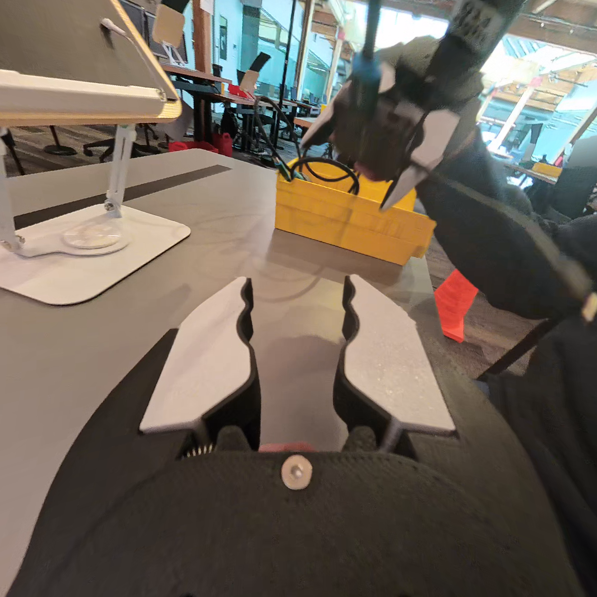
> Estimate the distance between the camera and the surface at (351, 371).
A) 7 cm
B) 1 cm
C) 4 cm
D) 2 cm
A)
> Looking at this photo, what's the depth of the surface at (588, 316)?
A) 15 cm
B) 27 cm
B)
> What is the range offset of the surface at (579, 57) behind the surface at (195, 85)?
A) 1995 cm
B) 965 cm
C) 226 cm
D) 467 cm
C)
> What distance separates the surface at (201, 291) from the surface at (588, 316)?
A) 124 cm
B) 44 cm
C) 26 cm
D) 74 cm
B)
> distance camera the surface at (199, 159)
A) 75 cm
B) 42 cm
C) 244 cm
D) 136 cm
A)
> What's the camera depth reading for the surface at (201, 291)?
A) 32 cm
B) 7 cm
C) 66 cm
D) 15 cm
A)
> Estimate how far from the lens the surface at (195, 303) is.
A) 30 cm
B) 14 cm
A)
